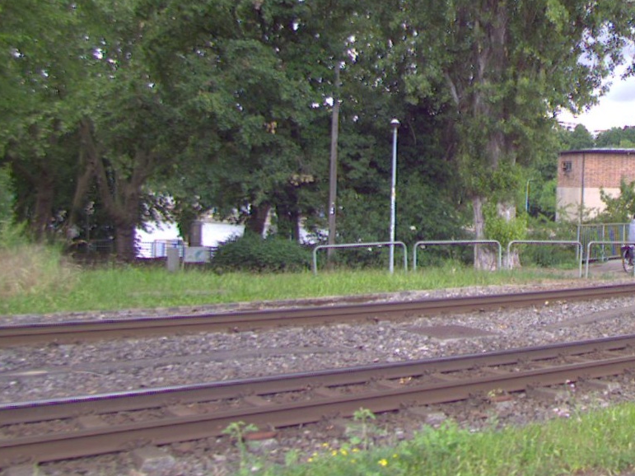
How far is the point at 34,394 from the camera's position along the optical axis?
24.5ft

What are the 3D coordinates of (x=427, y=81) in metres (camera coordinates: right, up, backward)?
(3.20, 4.36, -23.51)

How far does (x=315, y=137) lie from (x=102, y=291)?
12.4 m

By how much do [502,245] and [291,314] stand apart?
10.00 metres

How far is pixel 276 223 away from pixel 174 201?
345 centimetres

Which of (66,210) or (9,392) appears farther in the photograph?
(66,210)

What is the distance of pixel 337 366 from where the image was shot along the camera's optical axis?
24.9ft

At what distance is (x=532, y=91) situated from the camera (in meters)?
19.5

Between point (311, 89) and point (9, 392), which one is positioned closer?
point (9, 392)

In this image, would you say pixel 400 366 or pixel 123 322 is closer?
pixel 400 366

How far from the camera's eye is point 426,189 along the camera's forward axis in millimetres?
24387

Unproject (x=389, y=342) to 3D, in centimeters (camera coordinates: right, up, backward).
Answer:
(87, -119, -974)

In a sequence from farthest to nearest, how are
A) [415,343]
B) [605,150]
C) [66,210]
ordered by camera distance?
[66,210]
[605,150]
[415,343]

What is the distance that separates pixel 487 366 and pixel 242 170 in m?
15.7

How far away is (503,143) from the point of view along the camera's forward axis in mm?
21320

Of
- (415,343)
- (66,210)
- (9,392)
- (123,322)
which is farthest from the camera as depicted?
(66,210)

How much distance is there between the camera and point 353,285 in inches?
591

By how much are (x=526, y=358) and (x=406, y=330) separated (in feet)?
6.26

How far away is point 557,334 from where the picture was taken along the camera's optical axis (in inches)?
409

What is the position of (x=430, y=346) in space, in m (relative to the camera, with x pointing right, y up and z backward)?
(1.32, -1.22, -9.51)

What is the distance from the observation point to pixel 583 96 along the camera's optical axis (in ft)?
69.0

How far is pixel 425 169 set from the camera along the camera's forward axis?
83.3ft

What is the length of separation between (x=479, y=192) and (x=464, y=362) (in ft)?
44.7
